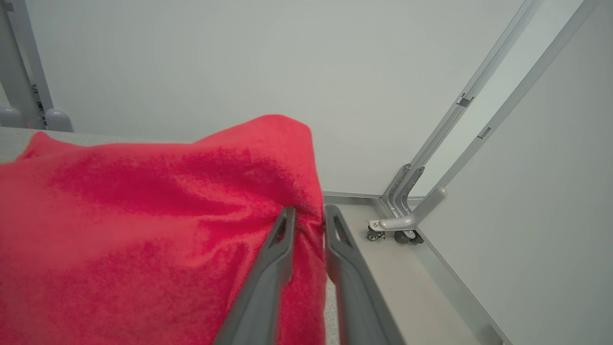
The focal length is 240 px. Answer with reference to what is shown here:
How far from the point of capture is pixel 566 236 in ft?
1.473

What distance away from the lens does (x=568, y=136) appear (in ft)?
1.507

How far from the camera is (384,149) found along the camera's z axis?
2.517ft

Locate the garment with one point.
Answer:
[144,230]

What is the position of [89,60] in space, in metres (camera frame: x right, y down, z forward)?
(-0.402, -0.243, 0.421)

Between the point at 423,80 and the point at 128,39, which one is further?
the point at 423,80

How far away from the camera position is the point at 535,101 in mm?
520

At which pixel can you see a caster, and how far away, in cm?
(407,230), 80.7 cm

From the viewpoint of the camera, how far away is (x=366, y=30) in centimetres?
51.6

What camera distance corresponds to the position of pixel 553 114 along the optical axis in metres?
0.485

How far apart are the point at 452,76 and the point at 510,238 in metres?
0.450

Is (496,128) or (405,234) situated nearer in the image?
(496,128)

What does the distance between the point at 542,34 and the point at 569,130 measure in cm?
35.7

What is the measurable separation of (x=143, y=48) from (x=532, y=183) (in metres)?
0.858

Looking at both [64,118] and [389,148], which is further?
[389,148]

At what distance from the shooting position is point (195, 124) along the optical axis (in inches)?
21.92

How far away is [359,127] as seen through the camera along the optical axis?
2.242 feet

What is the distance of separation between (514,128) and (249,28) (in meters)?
0.647

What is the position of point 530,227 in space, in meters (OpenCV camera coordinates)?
(0.502, 0.083, 0.509)
